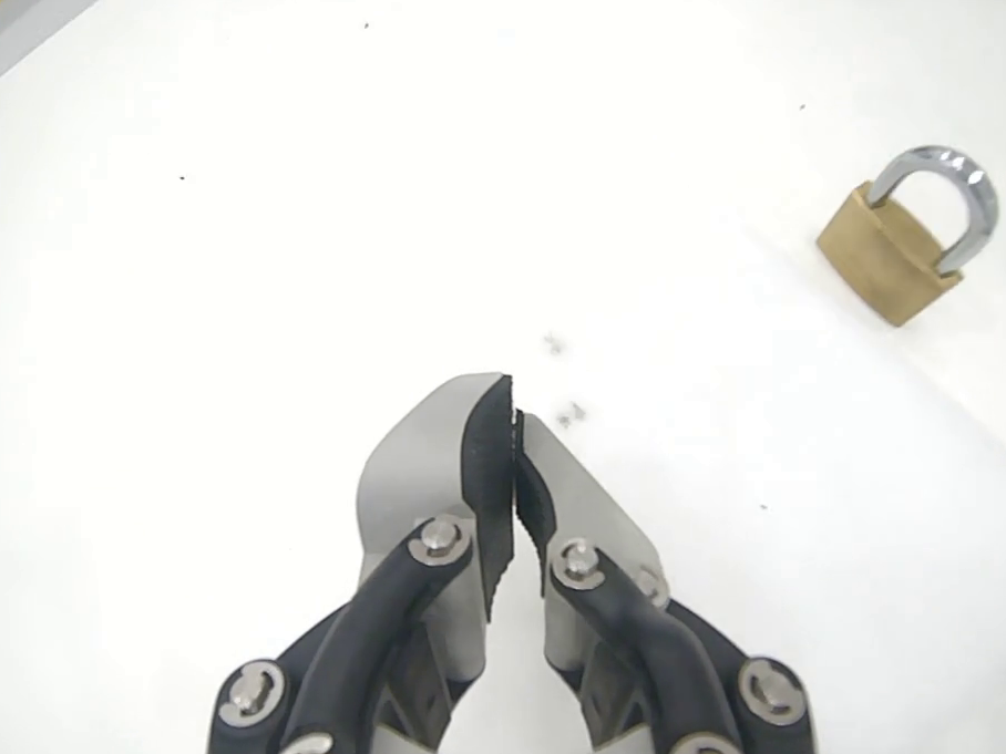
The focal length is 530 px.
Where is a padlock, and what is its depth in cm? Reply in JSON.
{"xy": [875, 246], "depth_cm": 17.4}
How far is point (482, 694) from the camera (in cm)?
18.0
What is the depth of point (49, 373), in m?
0.233
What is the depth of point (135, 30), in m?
0.276
